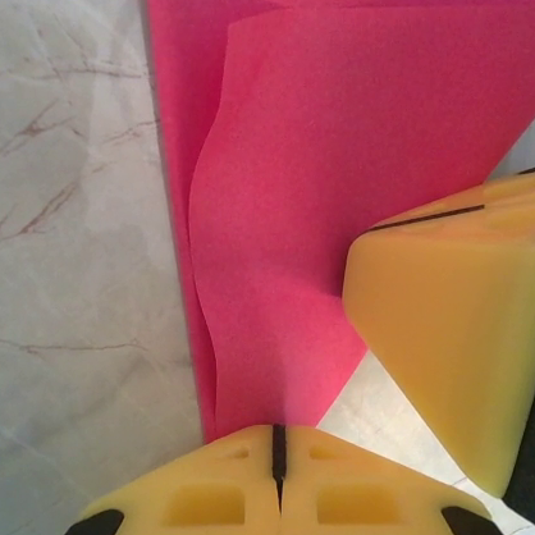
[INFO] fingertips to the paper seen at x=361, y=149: 5.7 centimetres
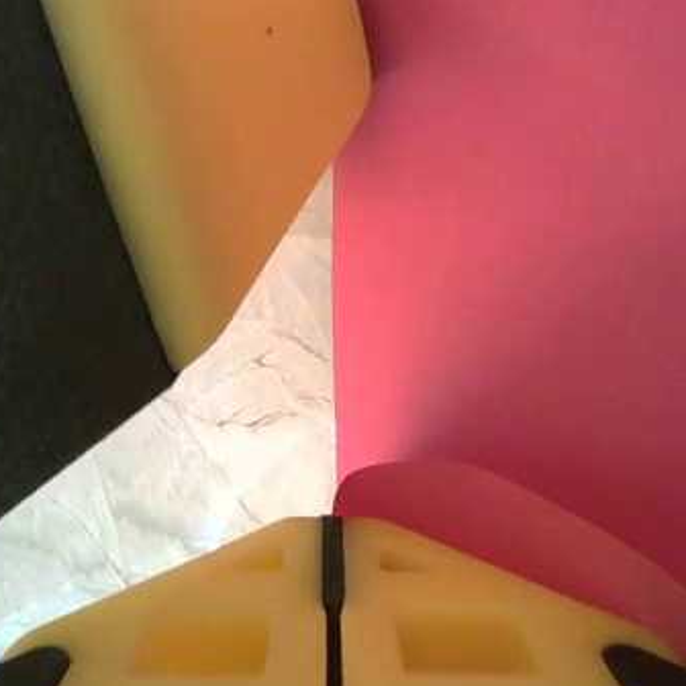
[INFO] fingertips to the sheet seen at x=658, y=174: 5.6 centimetres
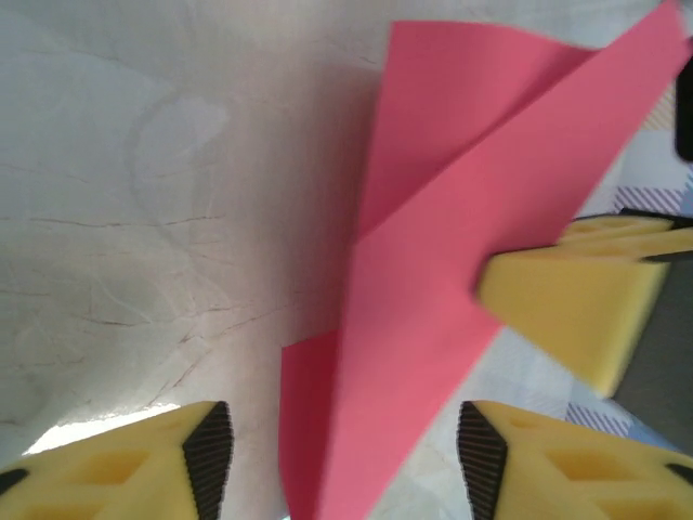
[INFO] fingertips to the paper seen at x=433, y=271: 4.8 centimetres
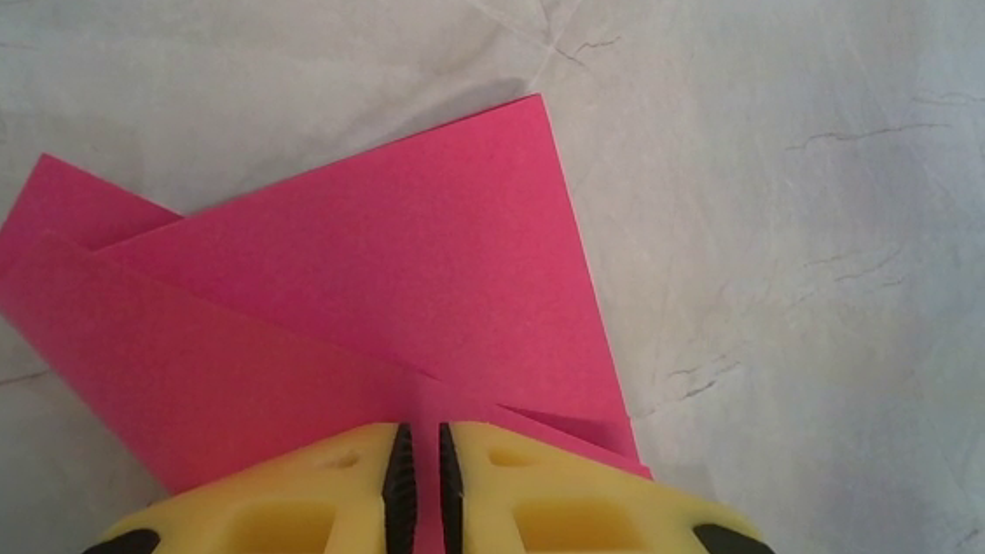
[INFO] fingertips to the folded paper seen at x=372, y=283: 2.5 centimetres
